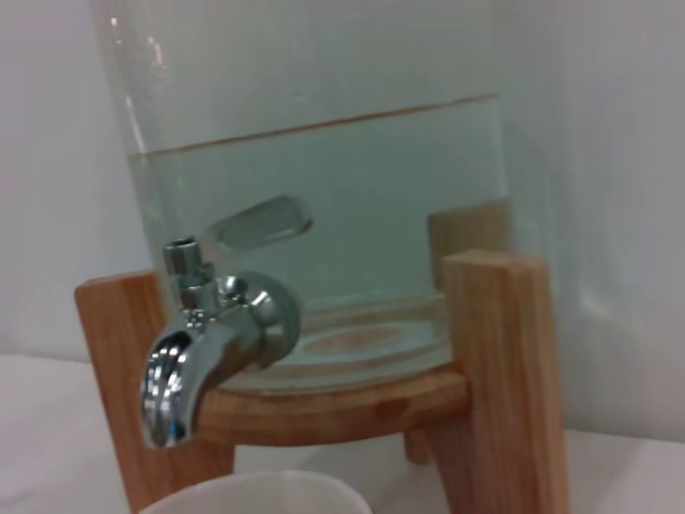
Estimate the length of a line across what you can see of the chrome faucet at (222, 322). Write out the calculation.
Actual size ≈ 4.2 cm
Edge pixels: (175, 315), (299, 334)
Size in pixels = √((299 − 175)² + (334 − 315)²) = 125 px
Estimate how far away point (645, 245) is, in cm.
33.3
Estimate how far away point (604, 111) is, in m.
0.32
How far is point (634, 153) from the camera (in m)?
0.32
